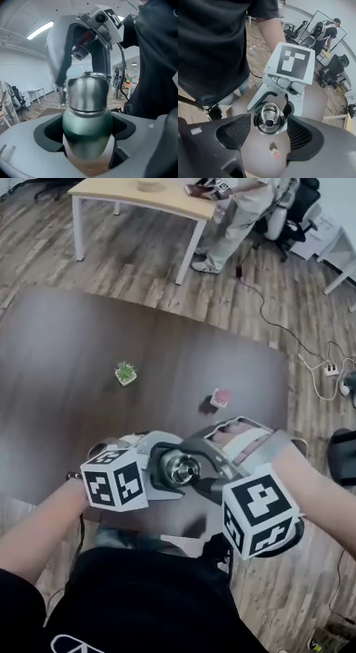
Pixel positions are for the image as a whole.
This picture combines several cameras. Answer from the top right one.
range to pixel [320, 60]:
214 centimetres.
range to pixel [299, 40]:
219 centimetres.
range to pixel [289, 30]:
196 centimetres.
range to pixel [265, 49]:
184 centimetres.
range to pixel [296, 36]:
198 centimetres.
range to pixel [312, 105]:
56 centimetres.
